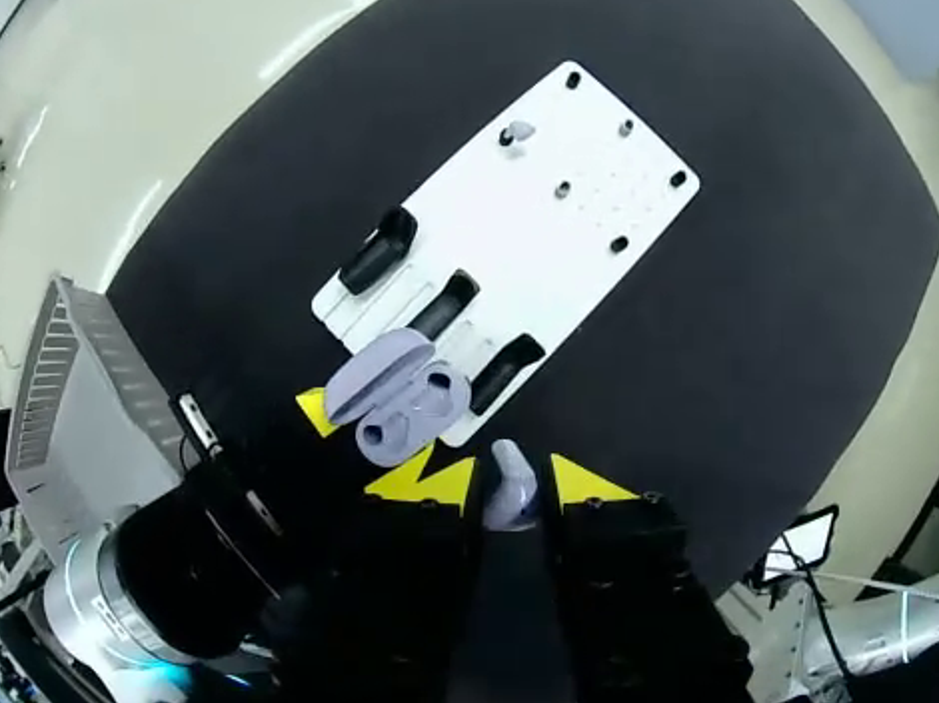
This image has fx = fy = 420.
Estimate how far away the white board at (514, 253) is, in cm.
31.7
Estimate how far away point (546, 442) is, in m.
0.314
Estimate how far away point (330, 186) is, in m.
0.302
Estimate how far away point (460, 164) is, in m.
0.307
